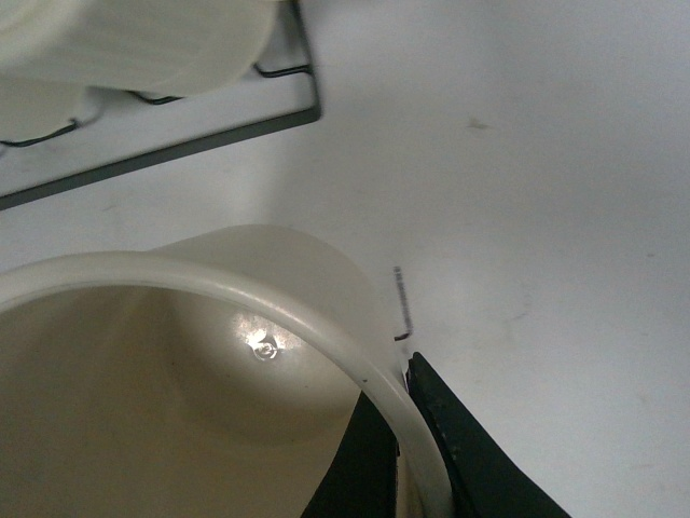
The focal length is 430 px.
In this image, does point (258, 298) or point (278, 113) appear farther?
point (278, 113)

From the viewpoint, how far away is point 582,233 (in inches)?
8.13

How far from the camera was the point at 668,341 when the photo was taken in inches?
7.79

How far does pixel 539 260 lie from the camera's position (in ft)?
0.686

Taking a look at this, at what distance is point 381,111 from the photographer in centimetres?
22.7

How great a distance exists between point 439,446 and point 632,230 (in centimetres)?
18.6

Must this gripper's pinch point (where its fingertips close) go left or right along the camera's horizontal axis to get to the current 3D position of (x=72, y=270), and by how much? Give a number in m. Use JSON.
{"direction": "left", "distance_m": 0.049}

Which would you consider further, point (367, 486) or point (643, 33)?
point (643, 33)

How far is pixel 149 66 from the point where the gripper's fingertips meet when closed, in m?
0.102

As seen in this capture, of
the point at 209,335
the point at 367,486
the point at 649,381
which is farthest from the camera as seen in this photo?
the point at 649,381

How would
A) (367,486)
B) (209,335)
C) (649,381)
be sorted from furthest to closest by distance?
1. (649,381)
2. (209,335)
3. (367,486)

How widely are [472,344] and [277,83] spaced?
0.171 meters

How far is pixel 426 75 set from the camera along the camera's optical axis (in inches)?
8.80

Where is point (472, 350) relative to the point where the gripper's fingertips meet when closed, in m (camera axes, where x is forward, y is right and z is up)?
(0.112, 0.055, -0.020)

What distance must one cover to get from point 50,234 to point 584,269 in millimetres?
296

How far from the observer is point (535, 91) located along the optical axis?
0.214 metres

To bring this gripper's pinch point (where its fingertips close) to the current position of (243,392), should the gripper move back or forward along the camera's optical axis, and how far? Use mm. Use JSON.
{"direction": "forward", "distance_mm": 58}

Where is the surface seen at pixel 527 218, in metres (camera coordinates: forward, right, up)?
(0.211, 0.090, 0.023)

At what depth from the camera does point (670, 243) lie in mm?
200

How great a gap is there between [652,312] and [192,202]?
24.1 cm

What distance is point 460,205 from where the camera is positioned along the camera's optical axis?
0.217m

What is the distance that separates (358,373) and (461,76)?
0.200 metres

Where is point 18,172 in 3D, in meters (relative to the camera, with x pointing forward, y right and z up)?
(0.255, -0.196, 0.055)

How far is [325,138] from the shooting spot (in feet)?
0.758

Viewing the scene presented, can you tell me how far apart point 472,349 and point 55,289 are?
0.609 ft

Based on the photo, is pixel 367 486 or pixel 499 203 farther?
pixel 499 203

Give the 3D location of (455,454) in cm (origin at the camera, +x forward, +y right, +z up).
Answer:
(6.7, 1.7, -3.0)
